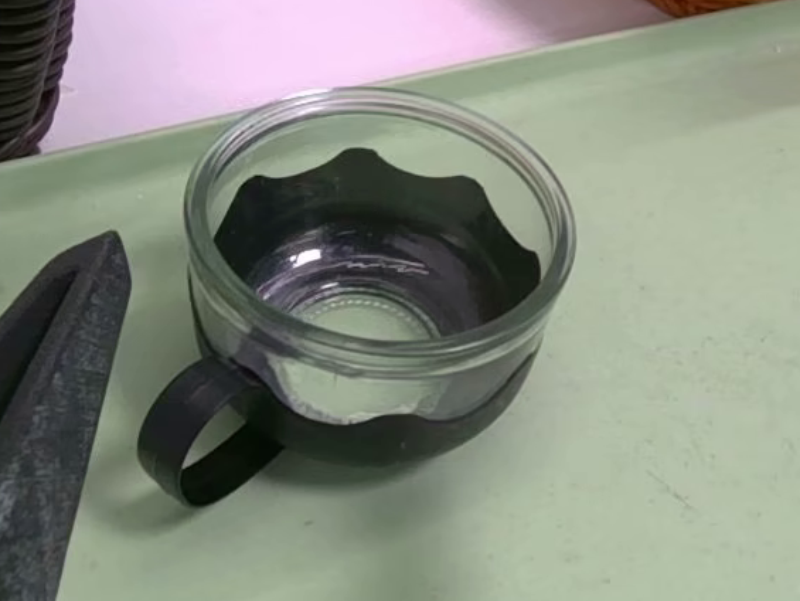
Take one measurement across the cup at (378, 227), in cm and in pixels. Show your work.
True span: about 8.4 cm
Endpoints: (334, 461), (404, 92)
Span in the image = sqrt((404 - 334)^2 + (461 - 92)^2) = 376 px
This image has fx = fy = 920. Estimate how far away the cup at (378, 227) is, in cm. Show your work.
Distance from the camera = focal length * true span / span in the image = 920 * 8.4 / 376 = 20.6 cm
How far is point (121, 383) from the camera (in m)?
0.208
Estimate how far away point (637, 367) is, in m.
0.229
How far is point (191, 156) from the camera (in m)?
0.255
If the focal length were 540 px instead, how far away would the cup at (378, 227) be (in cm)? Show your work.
Distance from the camera = focal length * true span / span in the image = 540 * 8.4 / 376 = 12.1 cm
